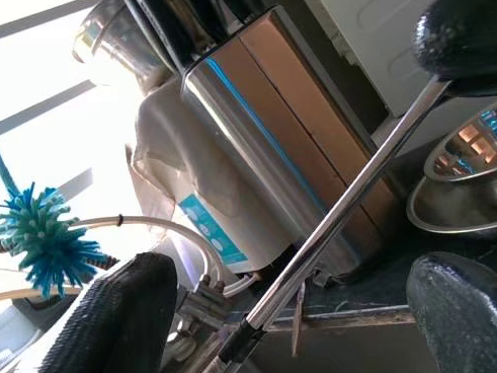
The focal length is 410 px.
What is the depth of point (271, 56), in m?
0.342
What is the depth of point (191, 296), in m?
0.362
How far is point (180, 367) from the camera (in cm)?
48.1
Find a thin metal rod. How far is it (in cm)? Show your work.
Pixel: (299, 273)
Endpoints: (254, 326), (444, 82)
Apparent size = √((444 - 254)² + (326 - 82)²) = 309 px
True size ≈ 8.4 cm
Distance = focal length × true size / apparent size = 410 × 8.4 / 309 = 11.1 cm
